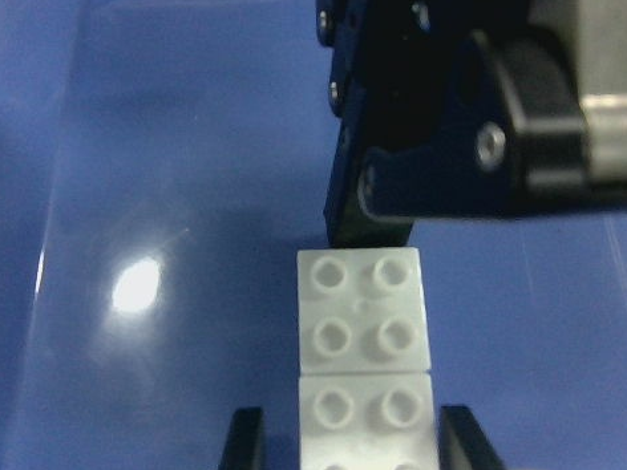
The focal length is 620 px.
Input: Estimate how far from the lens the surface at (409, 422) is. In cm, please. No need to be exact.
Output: Roughly 14 cm.
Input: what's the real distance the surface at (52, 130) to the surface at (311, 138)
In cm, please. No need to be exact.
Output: Roughly 8 cm.
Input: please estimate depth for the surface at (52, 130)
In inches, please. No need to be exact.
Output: Roughly 8 in.
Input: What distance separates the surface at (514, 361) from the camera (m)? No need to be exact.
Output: Roughly 0.17 m.
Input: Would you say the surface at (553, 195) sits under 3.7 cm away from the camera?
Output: Nope.
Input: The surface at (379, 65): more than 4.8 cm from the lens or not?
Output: Yep.
